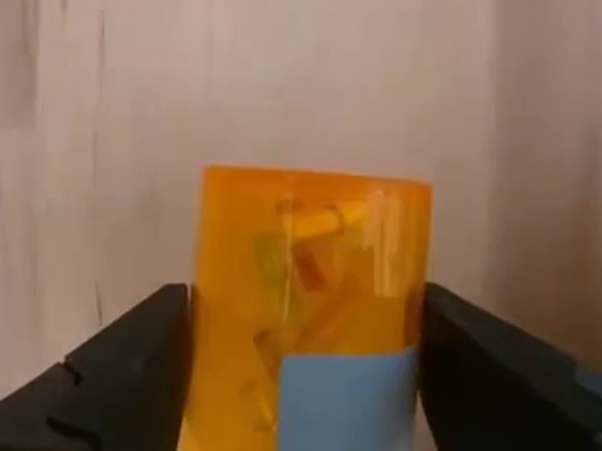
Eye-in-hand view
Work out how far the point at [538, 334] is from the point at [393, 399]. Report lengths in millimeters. My estimate is 82 millimeters.
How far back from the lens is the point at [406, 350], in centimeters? 9 centimeters or so.
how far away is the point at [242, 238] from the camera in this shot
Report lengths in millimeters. Around 90 millimeters.
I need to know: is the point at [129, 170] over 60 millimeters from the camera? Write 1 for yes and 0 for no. 1
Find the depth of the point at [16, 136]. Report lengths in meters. Depth: 0.14 meters.
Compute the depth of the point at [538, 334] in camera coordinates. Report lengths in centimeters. About 16 centimeters from the camera.
